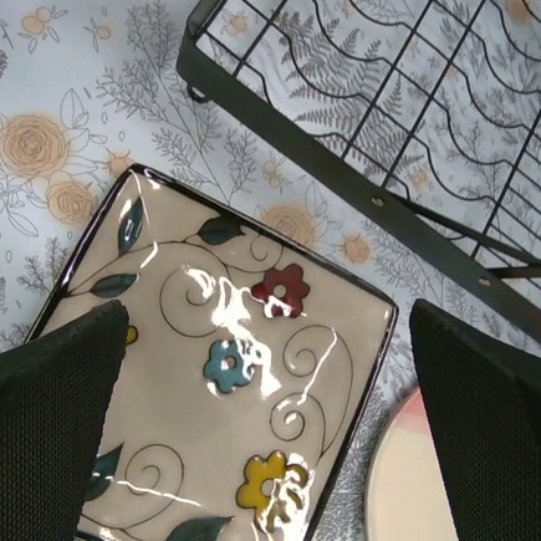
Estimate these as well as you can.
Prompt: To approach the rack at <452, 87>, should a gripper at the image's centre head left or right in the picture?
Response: right

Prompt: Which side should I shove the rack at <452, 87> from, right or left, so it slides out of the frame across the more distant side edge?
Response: right

